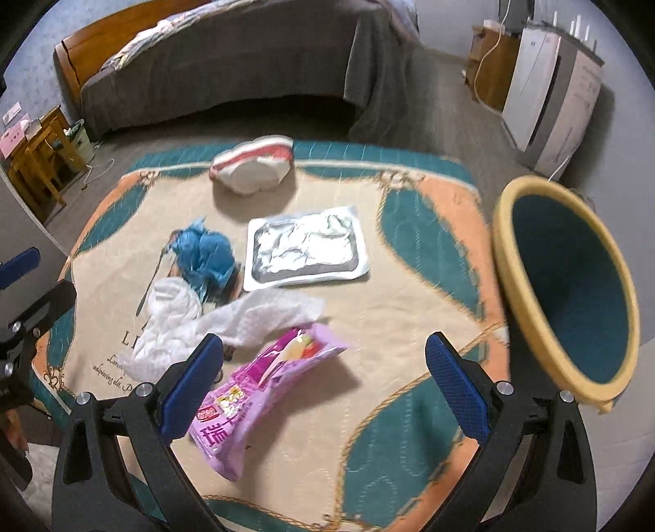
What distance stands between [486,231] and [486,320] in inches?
3.57

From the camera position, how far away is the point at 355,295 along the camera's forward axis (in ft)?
0.582

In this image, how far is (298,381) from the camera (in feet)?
0.487

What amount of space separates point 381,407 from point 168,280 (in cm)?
18.9

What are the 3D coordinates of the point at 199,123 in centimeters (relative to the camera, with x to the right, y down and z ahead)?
(-53.8, -62.3, 85.8)

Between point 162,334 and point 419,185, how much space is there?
265mm

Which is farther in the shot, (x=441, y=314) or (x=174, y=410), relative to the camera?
(x=441, y=314)

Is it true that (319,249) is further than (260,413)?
Yes

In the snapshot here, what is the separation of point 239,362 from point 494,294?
0.195 meters

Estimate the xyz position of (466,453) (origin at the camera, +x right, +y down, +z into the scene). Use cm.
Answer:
(9.0, 11.7, 10.6)

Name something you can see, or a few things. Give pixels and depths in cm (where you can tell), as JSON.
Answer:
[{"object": "grey cover", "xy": [246, 53]}, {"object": "silver foil pouch", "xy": [305, 254], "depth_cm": 18.9}, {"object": "crumpled blue wrapper", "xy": [207, 254], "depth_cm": 16.9}, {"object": "patterned rug", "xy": [409, 307], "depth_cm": 16.7}, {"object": "pink snack packet", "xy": [254, 401], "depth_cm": 12.5}, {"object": "yellow-rimmed teal bin", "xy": [569, 287]}]

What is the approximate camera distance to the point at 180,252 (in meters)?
0.181

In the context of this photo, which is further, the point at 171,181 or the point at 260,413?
the point at 171,181

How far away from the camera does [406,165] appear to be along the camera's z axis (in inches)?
9.46

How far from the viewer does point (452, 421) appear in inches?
4.72

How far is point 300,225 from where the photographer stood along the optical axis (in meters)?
0.205

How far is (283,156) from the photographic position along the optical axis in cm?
22.8

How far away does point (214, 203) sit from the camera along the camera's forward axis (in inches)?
9.59
